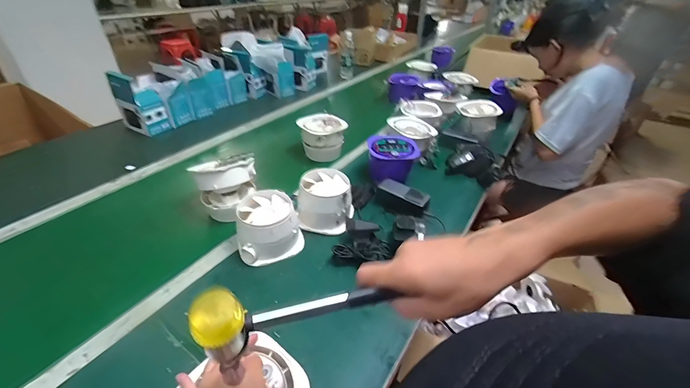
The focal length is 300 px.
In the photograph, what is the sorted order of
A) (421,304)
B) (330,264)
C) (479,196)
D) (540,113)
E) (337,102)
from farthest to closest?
(337,102) > (540,113) > (479,196) > (330,264) > (421,304)

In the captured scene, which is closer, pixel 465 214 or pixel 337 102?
pixel 465 214

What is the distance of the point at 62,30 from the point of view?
1736 millimetres

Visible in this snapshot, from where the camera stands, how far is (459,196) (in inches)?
35.53

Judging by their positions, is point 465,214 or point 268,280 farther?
point 465,214

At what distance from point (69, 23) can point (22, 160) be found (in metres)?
1.37

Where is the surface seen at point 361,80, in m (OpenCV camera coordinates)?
(0.086, -0.607, 1.616)

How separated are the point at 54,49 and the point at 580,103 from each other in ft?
8.56

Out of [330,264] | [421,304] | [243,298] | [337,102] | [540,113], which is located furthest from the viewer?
[337,102]

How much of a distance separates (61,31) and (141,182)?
1712 mm

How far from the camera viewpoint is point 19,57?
168.1cm

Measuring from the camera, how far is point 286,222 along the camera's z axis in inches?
24.42

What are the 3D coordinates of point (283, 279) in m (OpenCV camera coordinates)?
(-0.121, 0.169, 0.606)

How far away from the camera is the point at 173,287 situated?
0.57 m

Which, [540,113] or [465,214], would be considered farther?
[540,113]

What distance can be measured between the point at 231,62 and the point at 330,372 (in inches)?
45.22

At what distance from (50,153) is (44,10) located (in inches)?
54.35

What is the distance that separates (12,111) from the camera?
1.30 metres

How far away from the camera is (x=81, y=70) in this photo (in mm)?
1875

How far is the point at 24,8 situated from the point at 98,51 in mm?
333

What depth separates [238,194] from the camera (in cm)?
76.7

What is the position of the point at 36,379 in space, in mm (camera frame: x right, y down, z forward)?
(-446, 269, 447)

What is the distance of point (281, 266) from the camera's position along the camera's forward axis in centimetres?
63.1
